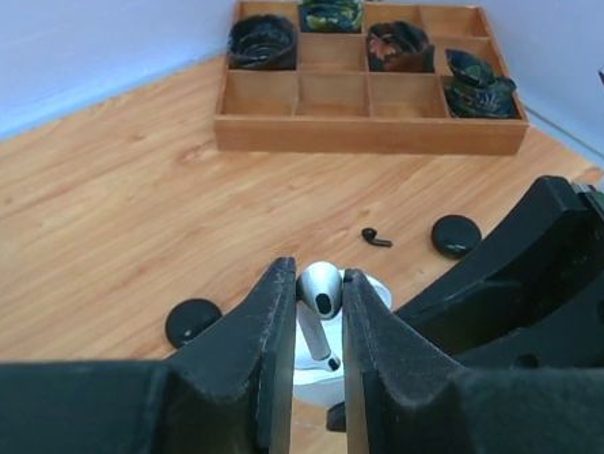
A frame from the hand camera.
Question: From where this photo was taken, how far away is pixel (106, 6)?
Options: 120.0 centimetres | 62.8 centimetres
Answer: 62.8 centimetres

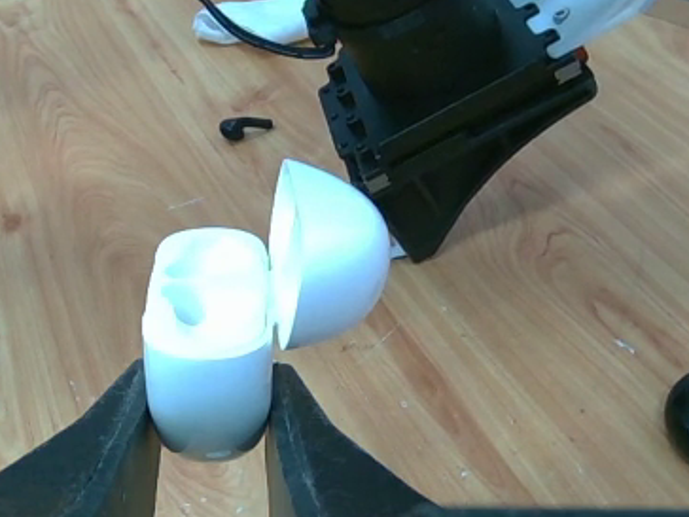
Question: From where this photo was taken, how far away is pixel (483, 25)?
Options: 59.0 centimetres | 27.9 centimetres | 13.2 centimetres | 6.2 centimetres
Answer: 27.9 centimetres

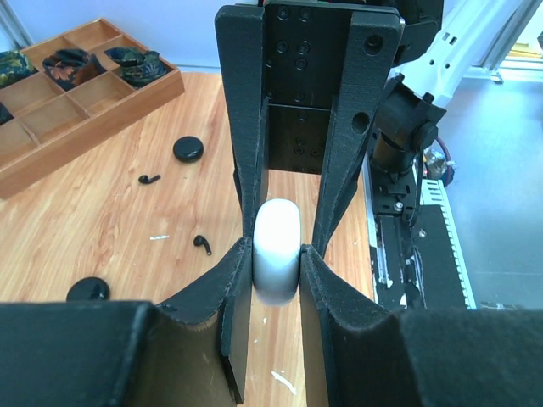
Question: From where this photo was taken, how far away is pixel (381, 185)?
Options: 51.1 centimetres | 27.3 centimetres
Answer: 51.1 centimetres

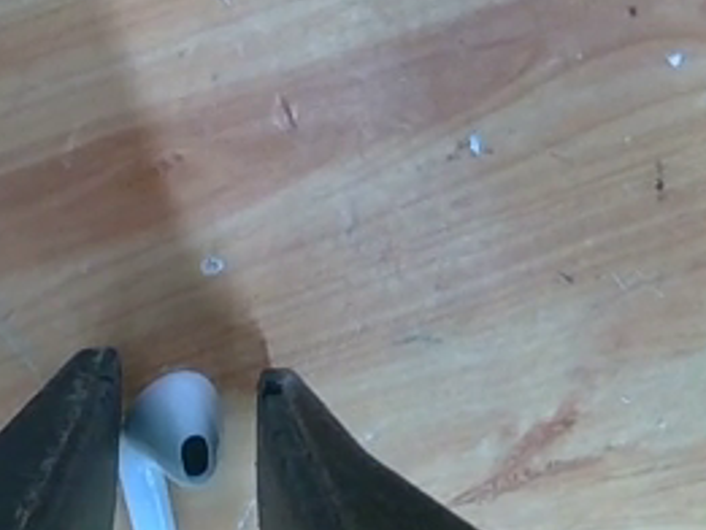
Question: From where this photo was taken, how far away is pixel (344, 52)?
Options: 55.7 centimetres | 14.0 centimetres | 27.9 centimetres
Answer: 14.0 centimetres

